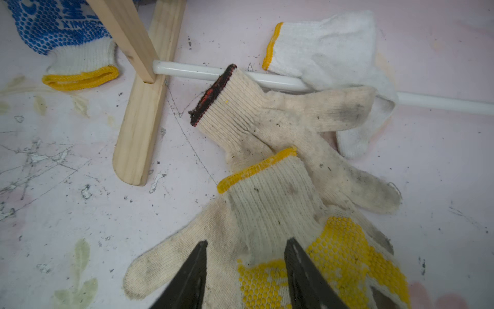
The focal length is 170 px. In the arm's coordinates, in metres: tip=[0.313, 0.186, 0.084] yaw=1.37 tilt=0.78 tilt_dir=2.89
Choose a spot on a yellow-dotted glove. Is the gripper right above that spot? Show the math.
Yellow-dotted glove: at (267, 214)
Where the gripper would land: (243, 241)
Error right in the image ≈ 0.017 m
Error up in the image ≈ 0.017 m
Image right, in the arm's axes = (cos(yaw), sin(yaw)) = (cos(1.37), sin(1.37)) = (0.199, 0.980)
Image up, in the arm's axes = (-sin(yaw), cos(yaw)) = (-0.980, 0.199)
Move = error right × image right + error up × image up = 0.017 × (0.199, 0.980) + 0.017 × (-0.980, 0.199) = (-0.013, 0.020) m
Goal = tip + move = (0.313, 0.186) + (-0.013, 0.020) = (0.300, 0.206) m
Distance to move = √((-0.013)² + 0.020²) = 0.024 m
Lined up (within 0.02 m)? 0.024 ≥ 0.02, so no
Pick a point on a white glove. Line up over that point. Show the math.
White glove: at (326, 45)
Where the gripper would land: (243, 241)
Error right in the image ≈ 0.082 m
Error up in the image ≈ 0.168 m
Image right, in the arm's axes = (cos(yaw), sin(yaw)) = (cos(1.37), sin(1.37)) = (0.199, 0.980)
Image up, in the arm's axes = (-sin(yaw), cos(yaw)) = (-0.980, 0.199)
Move = error right × image right + error up × image up = 0.082 × (0.199, 0.980) + 0.168 × (-0.980, 0.199) = (-0.148, 0.114) m
Goal = tip + move = (0.313, 0.186) + (-0.148, 0.114) = (0.165, 0.300) m
Distance to move = √((-0.148)² + 0.114²) = 0.187 m
Lined up before the move (within 0.02 m)? 0.187 ≥ 0.02, so no
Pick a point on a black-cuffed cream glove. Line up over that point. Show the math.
Black-cuffed cream glove: at (293, 128)
Where the gripper would land: (243, 241)
Error right in the image ≈ 0.044 m
Error up in the image ≈ 0.084 m
Image right, in the arm's axes = (cos(yaw), sin(yaw)) = (cos(1.37), sin(1.37)) = (0.199, 0.980)
Image up, in the arm's axes = (-sin(yaw), cos(yaw)) = (-0.980, 0.199)
Move = error right × image right + error up × image up = 0.044 × (0.199, 0.980) + 0.084 × (-0.980, 0.199) = (-0.074, 0.060) m
Goal = tip + move = (0.313, 0.186) + (-0.074, 0.060) = (0.239, 0.246) m
Distance to move = √((-0.074)² + 0.060²) = 0.095 m
Lined up before the move (within 0.02 m)? 0.095 ≥ 0.02, so no
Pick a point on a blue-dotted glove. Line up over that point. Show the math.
Blue-dotted glove: at (62, 29)
Where the gripper would land: (243, 241)
Error right in the image ≈ -0.211 m
Error up in the image ≈ 0.202 m
Image right, in the arm's axes = (cos(yaw), sin(yaw)) = (cos(1.37), sin(1.37)) = (0.199, 0.980)
Image up, in the arm's axes = (-sin(yaw), cos(yaw)) = (-0.980, 0.199)
Move = error right × image right + error up × image up = -0.211 × (0.199, 0.980) + 0.202 × (-0.980, 0.199) = (-0.240, -0.167) m
Goal = tip + move = (0.313, 0.186) + (-0.240, -0.167) = (0.073, 0.019) m
Distance to move = √((-0.240)² + (-0.167)²) = 0.292 m
Lined up before the move (within 0.02 m)? 0.292 ≥ 0.02, so no
